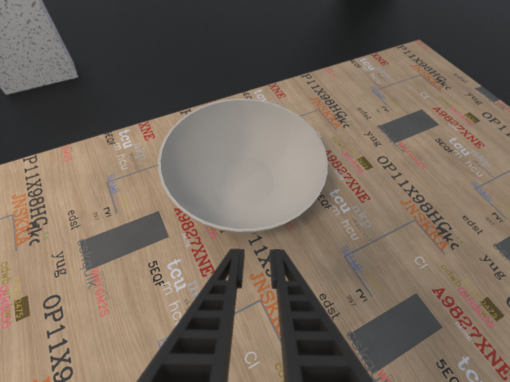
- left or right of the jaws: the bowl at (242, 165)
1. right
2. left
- 2
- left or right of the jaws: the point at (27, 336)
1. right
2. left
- 2
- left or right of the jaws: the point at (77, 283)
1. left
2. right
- 1
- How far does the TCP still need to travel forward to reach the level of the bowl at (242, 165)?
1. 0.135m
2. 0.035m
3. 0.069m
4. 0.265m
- 4
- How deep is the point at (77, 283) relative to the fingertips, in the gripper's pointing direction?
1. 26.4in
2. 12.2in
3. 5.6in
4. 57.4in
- 3
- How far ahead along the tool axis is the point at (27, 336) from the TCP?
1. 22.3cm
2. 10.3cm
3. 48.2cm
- 2
